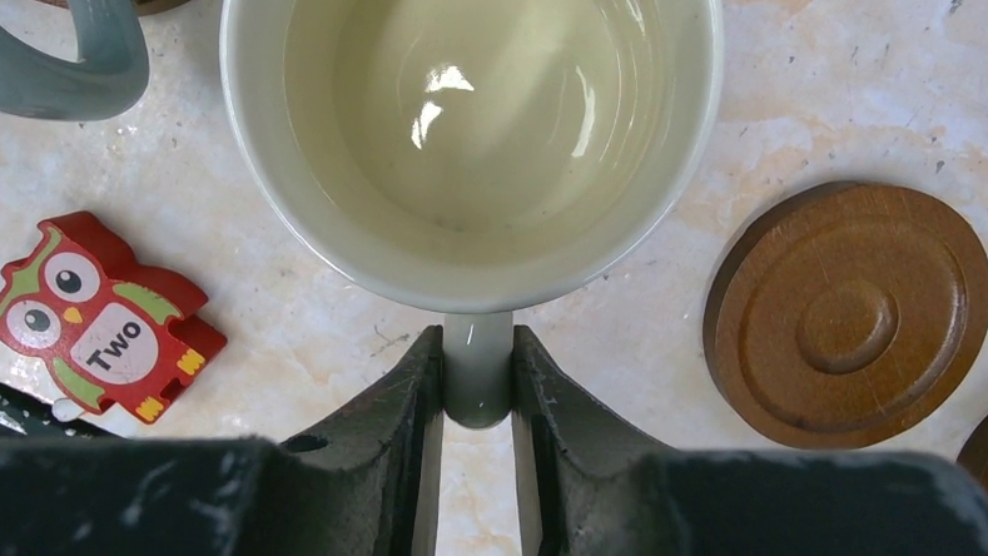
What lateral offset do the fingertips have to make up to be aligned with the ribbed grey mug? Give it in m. Left: 0.093m.
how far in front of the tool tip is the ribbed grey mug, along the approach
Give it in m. 0.019m.
